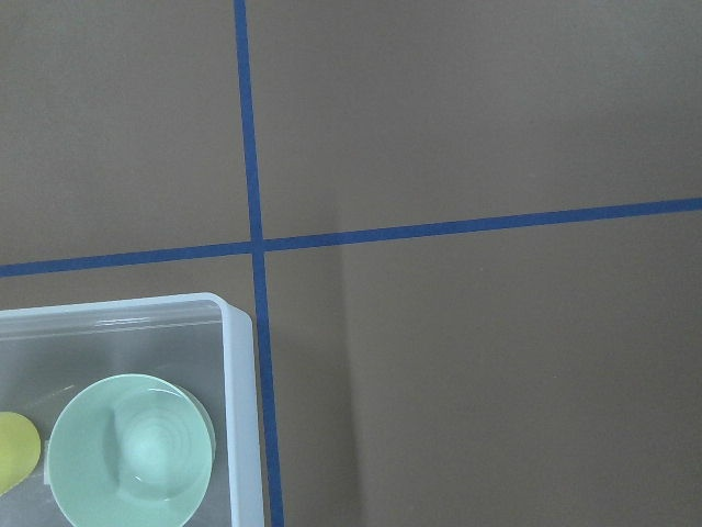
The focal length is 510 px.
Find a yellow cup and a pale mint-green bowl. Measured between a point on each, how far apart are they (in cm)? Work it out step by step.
Yellow cup: at (20, 445), depth ≈ 38.8 cm
Pale mint-green bowl: at (129, 456), depth ≈ 40.9 cm
Offset across the image ≈ 7.7 cm
Depth offset = 40.9 - 38.8 = 2.1 cm
Total distance = √(offset across the image² + depth offset²) = √(7.7² + 2.1²) = 8.0 cm
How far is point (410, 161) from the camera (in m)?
0.42
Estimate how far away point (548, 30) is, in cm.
43.1
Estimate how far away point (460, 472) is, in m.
0.40
